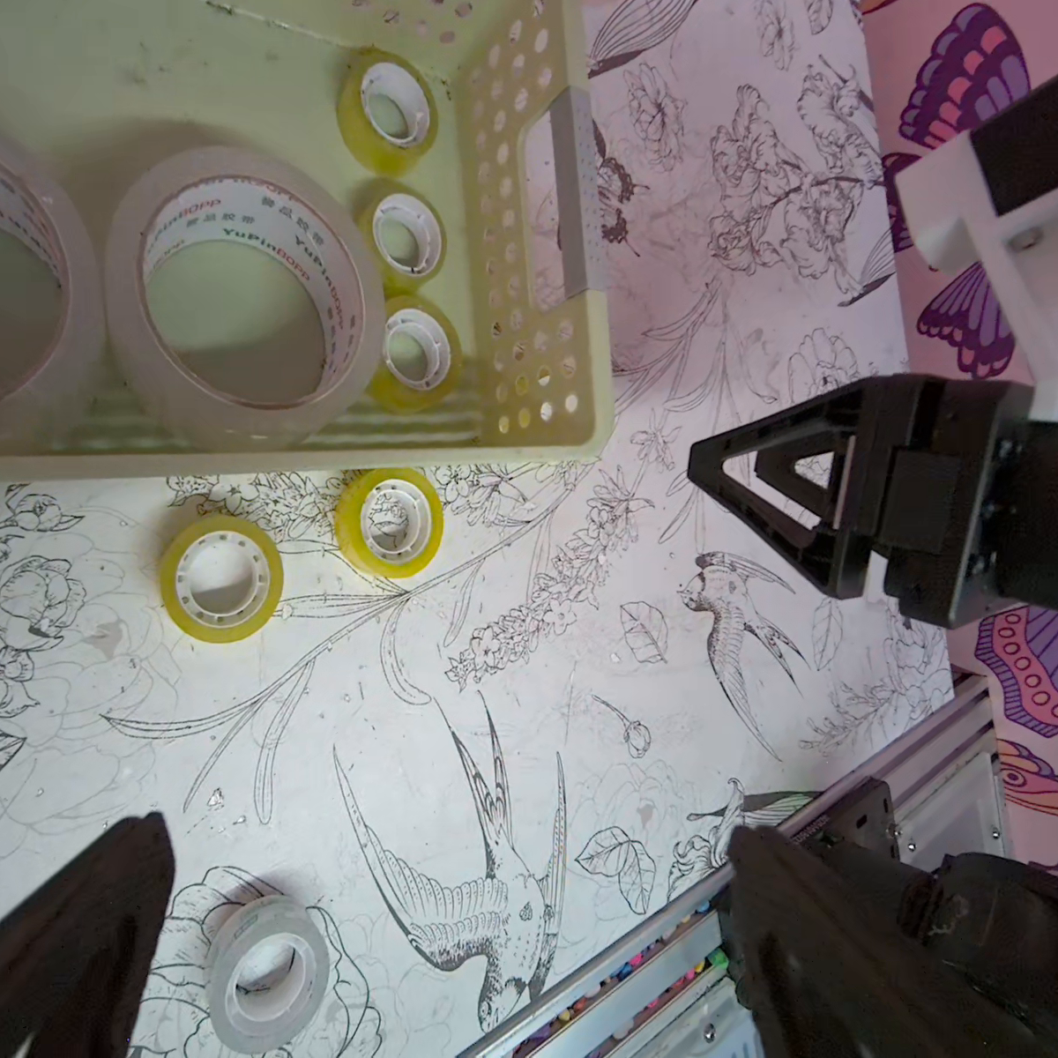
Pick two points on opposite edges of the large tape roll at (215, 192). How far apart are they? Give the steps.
Physical size: about 9.6 cm
Opposite edges: (106, 301), (382, 295)
Apparent size = sqrt((382 - 106)^2 + (301 - 295)^2) = 276 px
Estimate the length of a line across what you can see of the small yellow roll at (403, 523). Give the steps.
Physical size: about 5.0 cm
Opposite edges: (335, 523), (443, 523)
Apparent size = 443 - 335 = 108 px
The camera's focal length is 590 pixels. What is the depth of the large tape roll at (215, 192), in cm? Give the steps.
Depth = focal length * physical size / apparent size = 590 * 9.6 / 276 = 20.5 cm
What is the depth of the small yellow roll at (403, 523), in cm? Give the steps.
Depth = focal length * physical size / apparent size = 590 * 5.0 / 108 = 27.3 cm
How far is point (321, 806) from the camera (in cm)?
26.3
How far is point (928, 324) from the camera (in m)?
0.554
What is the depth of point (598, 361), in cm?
23.7
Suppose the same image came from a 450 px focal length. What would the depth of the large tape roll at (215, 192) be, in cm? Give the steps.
Depth = focal length * physical size / apparent size = 450 * 9.6 / 276 = 15.7 cm
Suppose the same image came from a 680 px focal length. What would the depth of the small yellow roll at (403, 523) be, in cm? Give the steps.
Depth = focal length * physical size / apparent size = 680 * 5.0 / 108 = 31.5 cm
